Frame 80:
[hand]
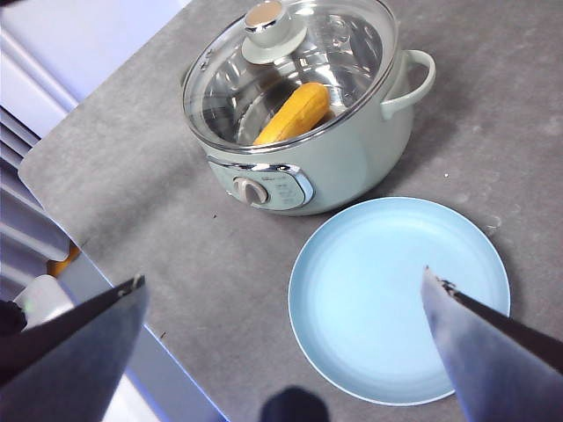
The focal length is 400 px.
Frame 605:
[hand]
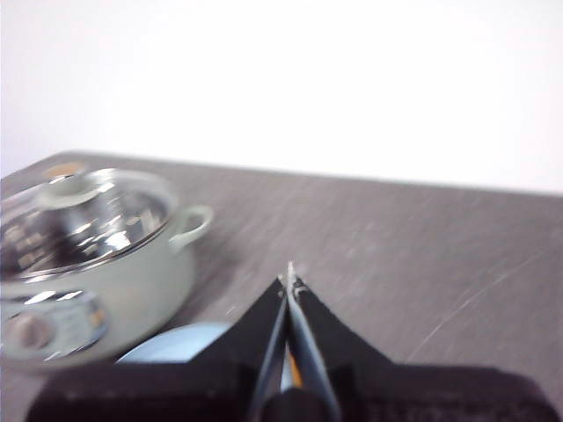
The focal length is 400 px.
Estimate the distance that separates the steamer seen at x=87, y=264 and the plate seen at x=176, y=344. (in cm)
Approx. 13.3 centimeters.
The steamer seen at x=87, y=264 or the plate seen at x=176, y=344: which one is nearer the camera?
The steamer.
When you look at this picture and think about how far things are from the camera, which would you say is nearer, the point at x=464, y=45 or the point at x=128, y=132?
The point at x=464, y=45.
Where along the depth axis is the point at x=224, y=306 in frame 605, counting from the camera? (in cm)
Approx. 51.3 centimeters.
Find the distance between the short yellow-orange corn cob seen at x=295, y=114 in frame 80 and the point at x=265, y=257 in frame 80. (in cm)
Approx. 16.9 centimeters.
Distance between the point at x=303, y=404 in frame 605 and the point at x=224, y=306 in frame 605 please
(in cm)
Approx. 44.1 centimeters.
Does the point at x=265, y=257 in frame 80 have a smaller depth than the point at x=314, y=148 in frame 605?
Yes.
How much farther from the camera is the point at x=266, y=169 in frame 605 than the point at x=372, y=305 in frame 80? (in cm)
50.5 centimeters.
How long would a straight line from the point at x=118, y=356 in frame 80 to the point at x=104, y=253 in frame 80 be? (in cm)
Approx. 49.1 centimeters.
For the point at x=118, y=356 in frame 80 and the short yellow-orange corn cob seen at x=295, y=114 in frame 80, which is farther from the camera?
The short yellow-orange corn cob seen at x=295, y=114 in frame 80.
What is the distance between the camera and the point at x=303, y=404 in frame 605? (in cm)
Approx. 8.9 centimeters.
